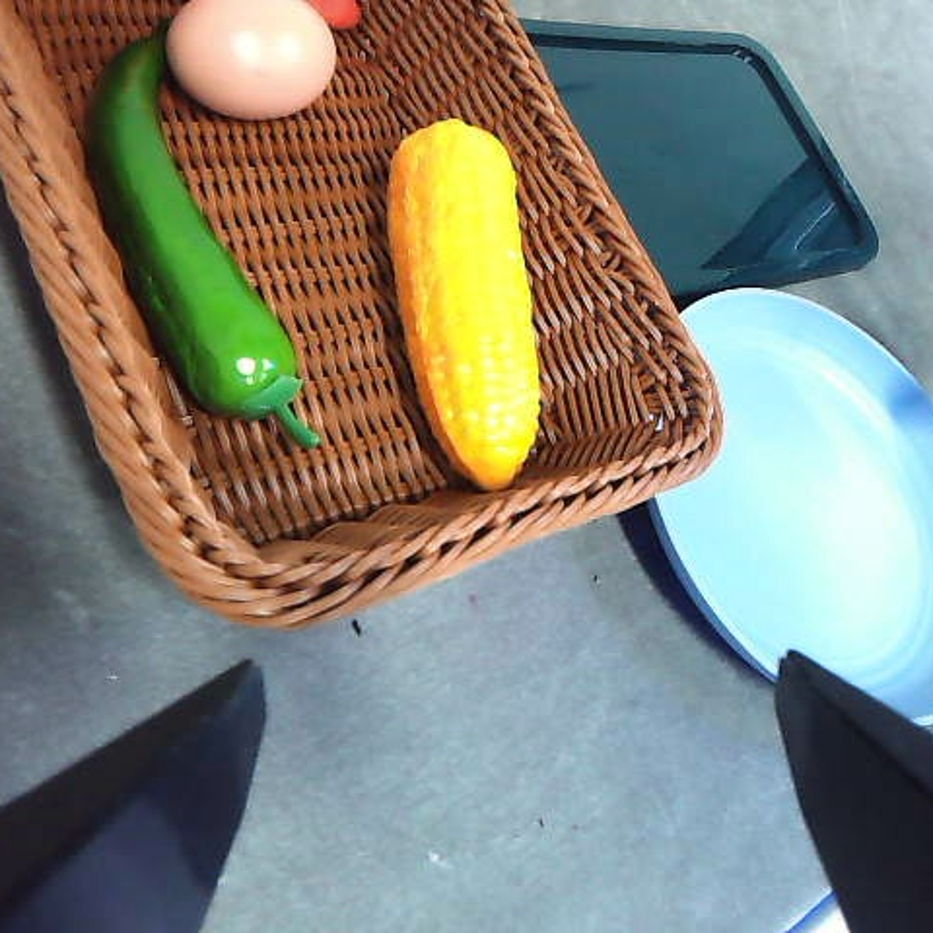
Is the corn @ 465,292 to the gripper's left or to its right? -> left
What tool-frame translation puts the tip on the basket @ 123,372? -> left 99 mm, up 17 mm, forward 105 mm
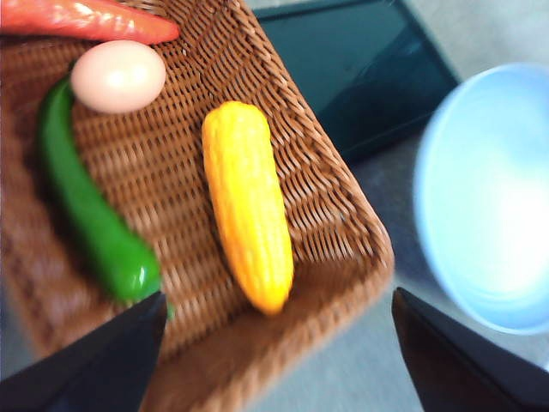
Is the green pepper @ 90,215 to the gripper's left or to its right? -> left
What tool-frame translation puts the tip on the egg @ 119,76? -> left 103 mm, up 61 mm, forward 156 mm
